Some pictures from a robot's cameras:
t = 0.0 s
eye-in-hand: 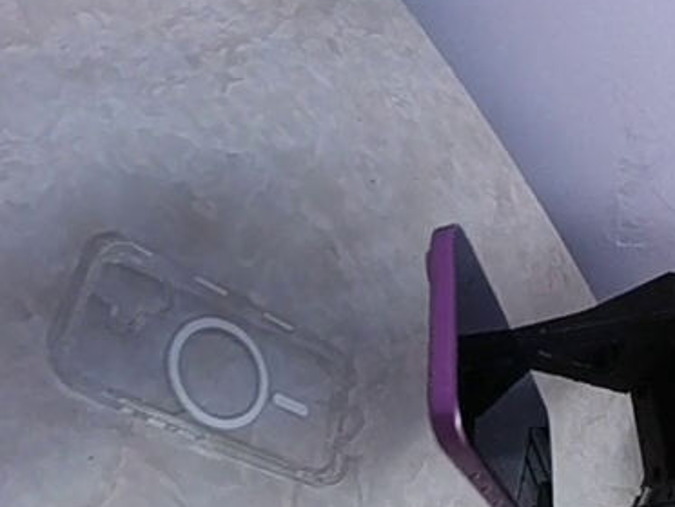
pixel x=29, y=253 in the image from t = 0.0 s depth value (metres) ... 0.262
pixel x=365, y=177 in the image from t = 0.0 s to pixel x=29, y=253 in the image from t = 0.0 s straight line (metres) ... 0.250
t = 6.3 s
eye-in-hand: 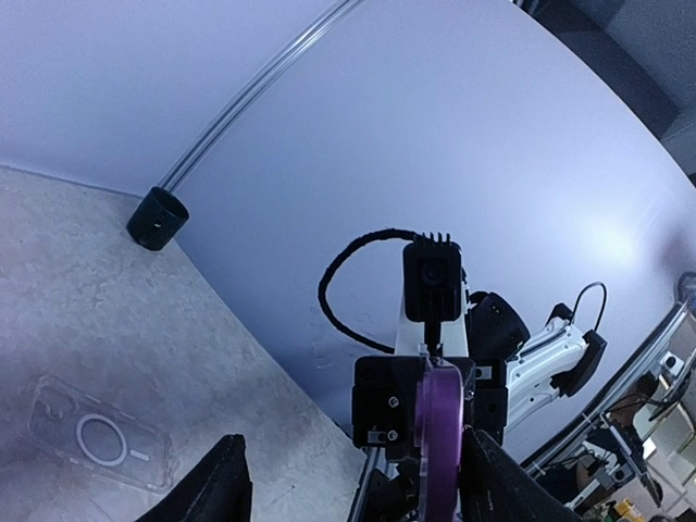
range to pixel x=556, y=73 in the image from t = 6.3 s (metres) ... 0.683
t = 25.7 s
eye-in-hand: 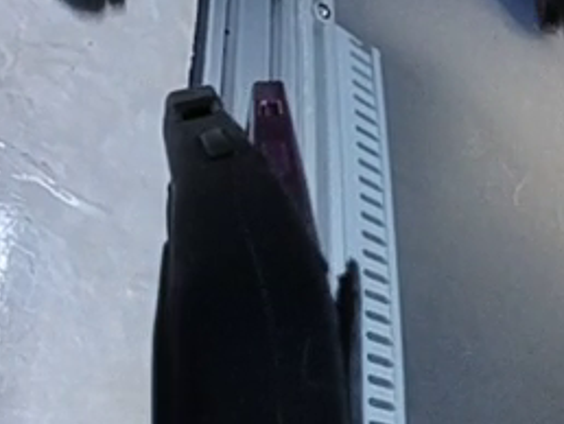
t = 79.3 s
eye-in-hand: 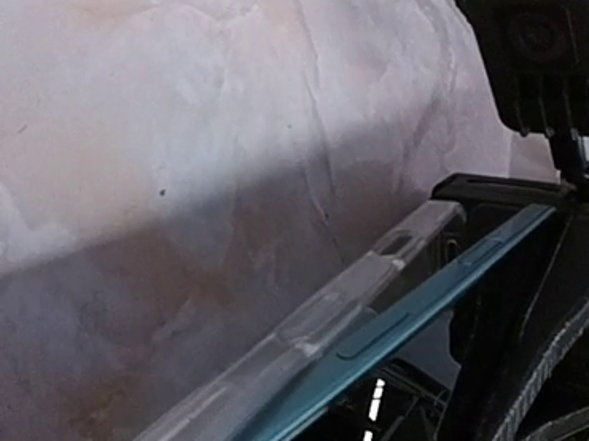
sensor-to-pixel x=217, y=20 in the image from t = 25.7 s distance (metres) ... 0.374
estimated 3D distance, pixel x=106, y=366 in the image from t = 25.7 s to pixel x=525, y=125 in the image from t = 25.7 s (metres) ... 0.448
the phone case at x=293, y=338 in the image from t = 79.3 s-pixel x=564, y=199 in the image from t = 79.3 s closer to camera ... phone case at x=293, y=338 in the image from t = 79.3 s
